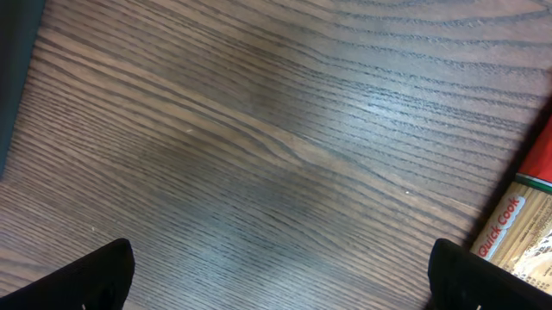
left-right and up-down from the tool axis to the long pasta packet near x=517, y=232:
right 13 cm, then down 3 cm
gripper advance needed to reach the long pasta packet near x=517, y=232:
5 cm
